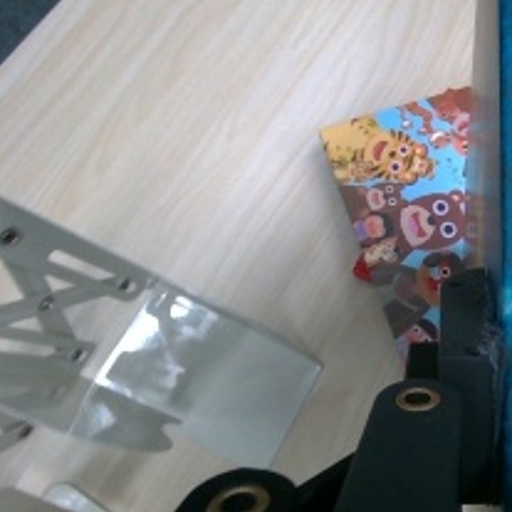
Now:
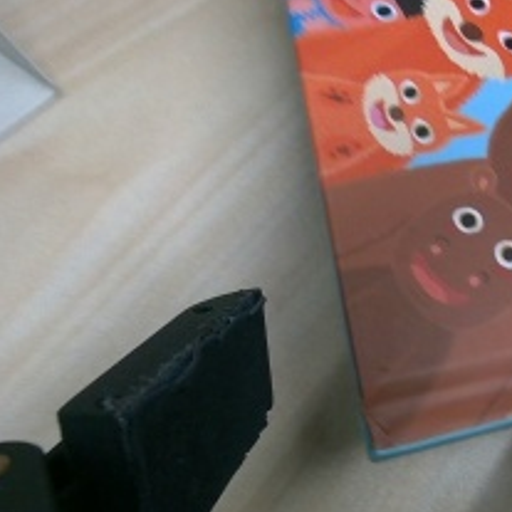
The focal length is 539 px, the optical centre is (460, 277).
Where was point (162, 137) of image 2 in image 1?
[357, 373]
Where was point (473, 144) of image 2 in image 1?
hidden
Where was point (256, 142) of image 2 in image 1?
[386, 367]
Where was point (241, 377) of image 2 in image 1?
on the gripper
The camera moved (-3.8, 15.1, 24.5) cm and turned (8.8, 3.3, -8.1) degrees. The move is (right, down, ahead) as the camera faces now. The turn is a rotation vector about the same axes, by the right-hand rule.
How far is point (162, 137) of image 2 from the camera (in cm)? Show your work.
Same point in image 1: (357, 373)
Lens distortion: small
Without the rotation = (357, 373) rotated by (-8.8, -3.3, 8.1) degrees = (301, 444)
Shift in y = 444 - 137 = 307 px
Pixels from centre = 444 - 277 = 167 px
Depth = (focal length * move down - pixels from centre * move ahead) / shift = (539 * 15.1 - 167 * 24.5) / 307 = (8138.9 - 4091.5) / 307 = 4047.4 / 307 = 13.2 cm
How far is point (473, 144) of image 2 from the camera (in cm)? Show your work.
Same point in image 1: hidden, so can't triangulate
Depth by eye ≈ 10.6 cm
